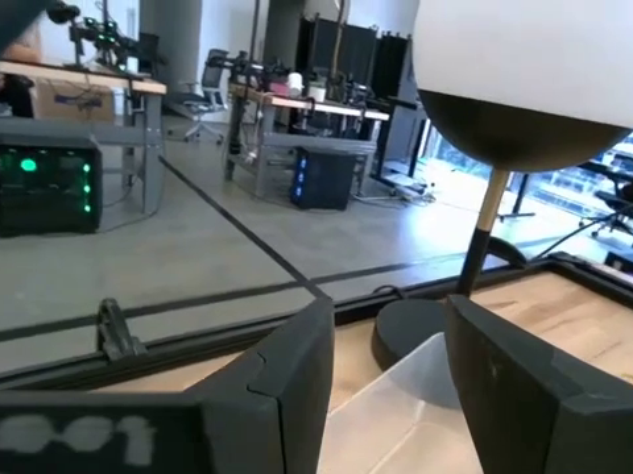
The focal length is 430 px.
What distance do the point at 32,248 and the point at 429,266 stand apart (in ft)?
7.672

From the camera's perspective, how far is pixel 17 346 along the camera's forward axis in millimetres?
1619

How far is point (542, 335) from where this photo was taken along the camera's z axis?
20.03 inches

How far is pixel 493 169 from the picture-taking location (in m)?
0.350

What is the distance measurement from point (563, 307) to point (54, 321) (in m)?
1.841

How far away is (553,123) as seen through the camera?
266mm

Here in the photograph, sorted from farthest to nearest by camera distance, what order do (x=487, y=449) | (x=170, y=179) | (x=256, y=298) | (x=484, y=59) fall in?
(x=170, y=179) → (x=256, y=298) → (x=484, y=59) → (x=487, y=449)

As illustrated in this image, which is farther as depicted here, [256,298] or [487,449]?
[256,298]

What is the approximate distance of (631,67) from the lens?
0.242m

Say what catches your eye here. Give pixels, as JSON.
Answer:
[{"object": "bin", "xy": [391, 394]}]

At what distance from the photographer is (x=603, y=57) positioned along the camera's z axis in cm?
24.3

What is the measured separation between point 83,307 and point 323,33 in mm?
2722

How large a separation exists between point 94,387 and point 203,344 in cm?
8.5

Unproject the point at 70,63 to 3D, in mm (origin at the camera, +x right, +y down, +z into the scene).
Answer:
(-1299, -921, 2385)

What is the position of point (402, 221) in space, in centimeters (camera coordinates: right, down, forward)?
(78.2, -13.6, 379.7)

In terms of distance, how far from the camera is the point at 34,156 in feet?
7.495

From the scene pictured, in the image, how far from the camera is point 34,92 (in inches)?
111.83

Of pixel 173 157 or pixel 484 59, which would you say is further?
pixel 173 157
